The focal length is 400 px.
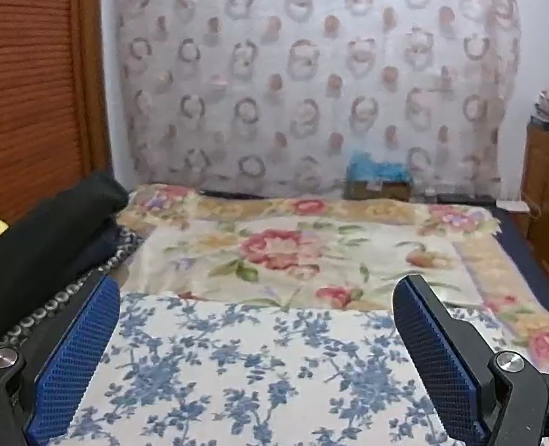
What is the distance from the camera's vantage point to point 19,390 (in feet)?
0.207

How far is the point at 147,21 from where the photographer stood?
198.4 cm

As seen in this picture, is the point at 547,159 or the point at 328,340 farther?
the point at 547,159

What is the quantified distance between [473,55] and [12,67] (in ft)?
6.567

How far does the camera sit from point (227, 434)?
331 millimetres

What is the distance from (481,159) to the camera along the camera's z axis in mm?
1940

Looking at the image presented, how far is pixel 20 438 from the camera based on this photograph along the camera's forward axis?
0.169 feet

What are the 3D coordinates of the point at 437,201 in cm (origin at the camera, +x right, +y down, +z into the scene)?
(83.2, -9.0, 194.7)

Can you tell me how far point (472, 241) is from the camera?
1.218m

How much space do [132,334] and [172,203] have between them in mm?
1073

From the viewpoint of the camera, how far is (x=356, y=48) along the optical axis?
1.891m

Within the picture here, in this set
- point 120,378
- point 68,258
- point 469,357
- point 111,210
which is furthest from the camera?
point 111,210

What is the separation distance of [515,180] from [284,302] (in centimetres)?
172.1

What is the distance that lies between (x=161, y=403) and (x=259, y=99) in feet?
6.246

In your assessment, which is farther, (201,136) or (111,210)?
(201,136)

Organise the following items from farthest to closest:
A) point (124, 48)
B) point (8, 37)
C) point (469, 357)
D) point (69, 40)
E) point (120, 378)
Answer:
point (124, 48) > point (69, 40) > point (8, 37) > point (120, 378) > point (469, 357)

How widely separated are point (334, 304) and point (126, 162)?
6.019ft

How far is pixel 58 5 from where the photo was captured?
1.047m

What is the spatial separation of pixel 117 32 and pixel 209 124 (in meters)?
0.790

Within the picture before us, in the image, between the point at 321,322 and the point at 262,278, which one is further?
the point at 262,278

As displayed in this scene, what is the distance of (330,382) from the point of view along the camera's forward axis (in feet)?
1.282

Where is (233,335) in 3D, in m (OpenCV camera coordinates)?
(-0.047, 0.134, 0.464)

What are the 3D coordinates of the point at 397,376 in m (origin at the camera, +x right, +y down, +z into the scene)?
(0.128, 0.163, 0.390)
